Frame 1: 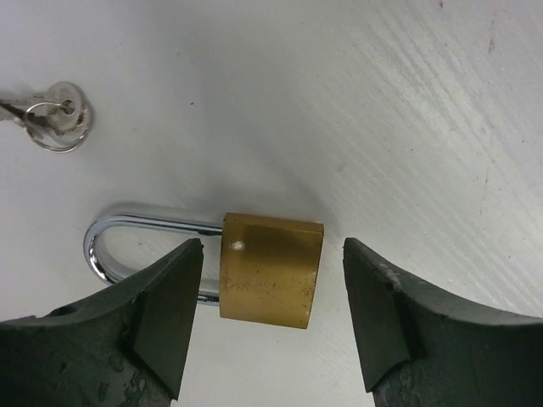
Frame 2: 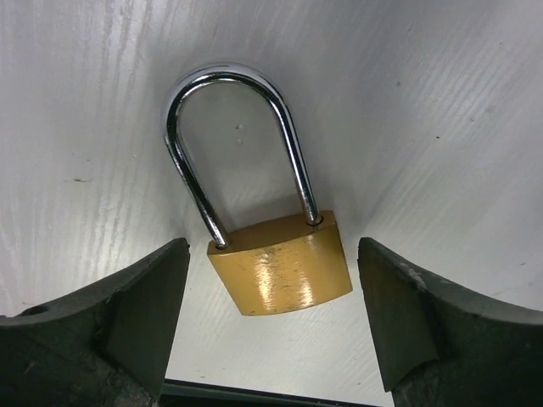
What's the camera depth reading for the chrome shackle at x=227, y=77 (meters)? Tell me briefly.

Looks like 0.107 m.

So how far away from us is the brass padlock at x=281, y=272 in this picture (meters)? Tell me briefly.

Around 0.142 m.

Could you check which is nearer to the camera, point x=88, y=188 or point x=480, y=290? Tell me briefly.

It looks like point x=88, y=188 is nearer.

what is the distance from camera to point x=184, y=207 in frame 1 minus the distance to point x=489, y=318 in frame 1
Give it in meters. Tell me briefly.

It's 0.093 m farther away.

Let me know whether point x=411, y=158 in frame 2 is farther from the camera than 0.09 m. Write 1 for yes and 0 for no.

1

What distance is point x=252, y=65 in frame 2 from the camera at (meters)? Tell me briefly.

It's about 0.108 m away.

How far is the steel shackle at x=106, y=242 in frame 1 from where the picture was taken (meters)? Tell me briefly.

Maybe 0.167 m.

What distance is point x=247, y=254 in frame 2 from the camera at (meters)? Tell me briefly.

The camera is 0.136 m from point x=247, y=254 in frame 2.

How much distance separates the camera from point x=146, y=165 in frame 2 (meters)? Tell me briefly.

Somewhere near 0.127 m.

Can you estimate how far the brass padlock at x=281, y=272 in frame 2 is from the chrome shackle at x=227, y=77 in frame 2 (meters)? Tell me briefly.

That's roughly 0.080 m.

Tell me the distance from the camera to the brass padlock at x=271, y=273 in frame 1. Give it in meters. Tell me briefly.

It's roughly 0.148 m from the lens.

